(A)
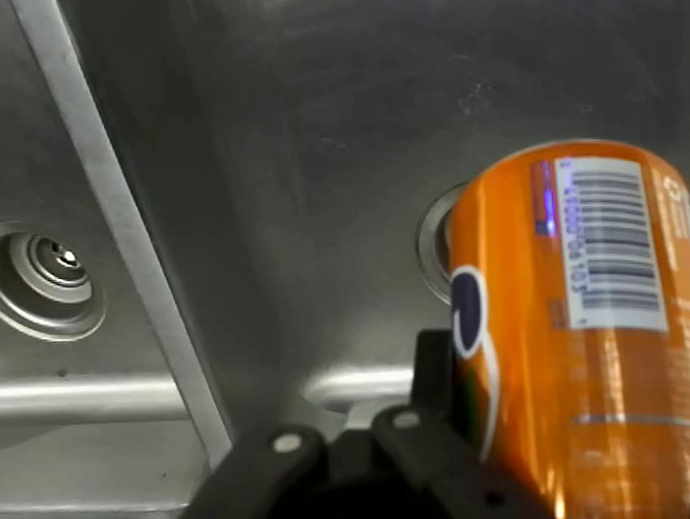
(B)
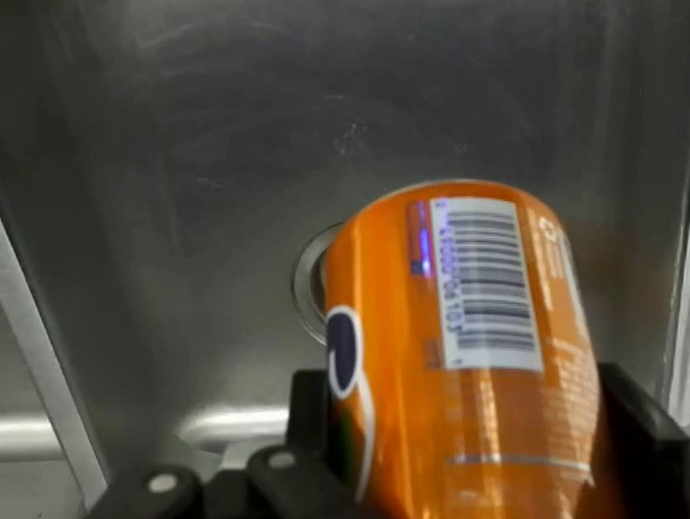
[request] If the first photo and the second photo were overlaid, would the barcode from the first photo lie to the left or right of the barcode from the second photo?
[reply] right
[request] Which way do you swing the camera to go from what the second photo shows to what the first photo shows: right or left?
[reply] left
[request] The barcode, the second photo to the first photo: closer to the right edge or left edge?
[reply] right edge
